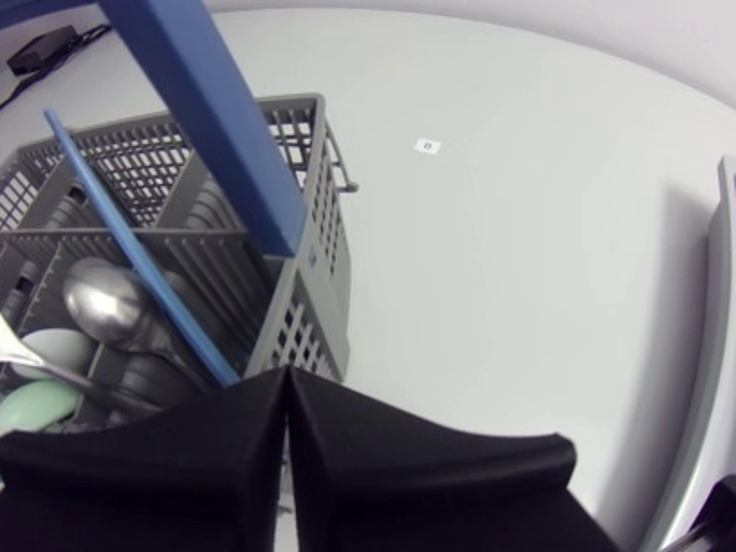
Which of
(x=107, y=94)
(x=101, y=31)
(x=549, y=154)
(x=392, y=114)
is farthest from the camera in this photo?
(x=101, y=31)

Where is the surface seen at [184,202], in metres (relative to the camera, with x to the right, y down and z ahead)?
(-0.077, -0.031, 0.160)

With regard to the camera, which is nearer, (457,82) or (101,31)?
(457,82)

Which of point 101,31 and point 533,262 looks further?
point 101,31

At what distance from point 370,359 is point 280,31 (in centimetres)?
45.4

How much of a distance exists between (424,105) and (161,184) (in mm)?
235

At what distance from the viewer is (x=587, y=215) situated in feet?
0.844

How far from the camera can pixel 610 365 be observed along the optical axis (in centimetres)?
20.1

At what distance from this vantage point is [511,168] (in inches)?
11.25

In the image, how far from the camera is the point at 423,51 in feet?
1.284

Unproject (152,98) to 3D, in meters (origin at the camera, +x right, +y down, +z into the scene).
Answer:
(-0.255, -0.220, 0.417)

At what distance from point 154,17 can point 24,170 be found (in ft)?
0.797

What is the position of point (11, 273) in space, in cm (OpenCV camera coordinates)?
(-19.4, 0.0, 16.3)

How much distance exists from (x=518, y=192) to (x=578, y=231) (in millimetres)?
51

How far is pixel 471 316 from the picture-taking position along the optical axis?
22.8 centimetres

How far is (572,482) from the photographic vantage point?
172 millimetres

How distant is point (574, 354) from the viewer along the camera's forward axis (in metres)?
0.208

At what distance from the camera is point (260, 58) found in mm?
425

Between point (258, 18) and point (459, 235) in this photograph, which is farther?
point (258, 18)

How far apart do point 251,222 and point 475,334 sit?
15.3cm

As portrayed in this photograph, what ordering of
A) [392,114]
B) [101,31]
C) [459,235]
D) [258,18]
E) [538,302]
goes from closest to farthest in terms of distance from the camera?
1. [538,302]
2. [459,235]
3. [392,114]
4. [258,18]
5. [101,31]

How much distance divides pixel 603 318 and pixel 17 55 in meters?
1.241

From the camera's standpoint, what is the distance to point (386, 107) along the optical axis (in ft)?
1.115
